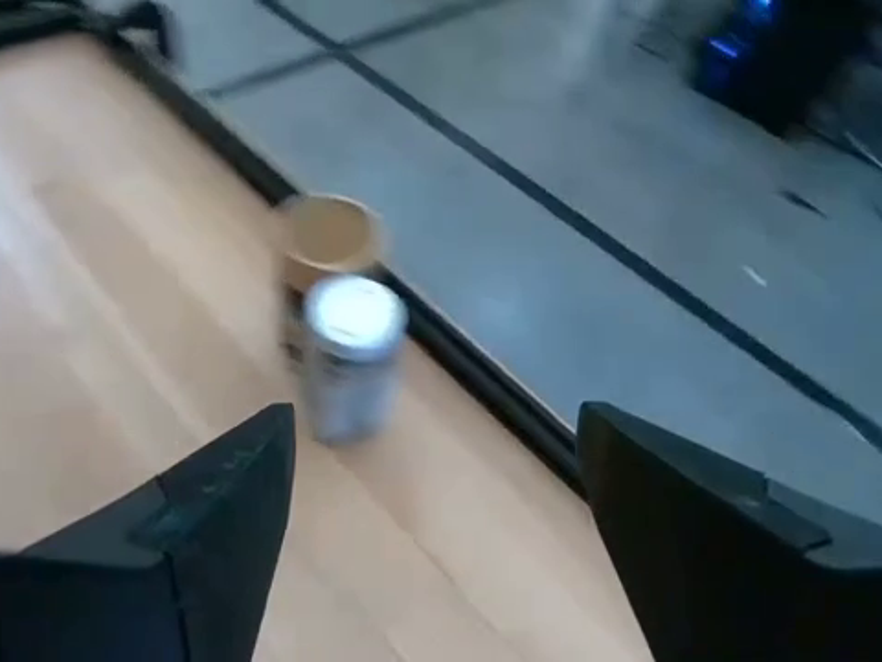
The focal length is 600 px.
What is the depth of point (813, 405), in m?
1.546
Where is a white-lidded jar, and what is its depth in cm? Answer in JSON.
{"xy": [353, 311], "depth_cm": 30.1}
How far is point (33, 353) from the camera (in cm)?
38.1
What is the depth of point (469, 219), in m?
1.786
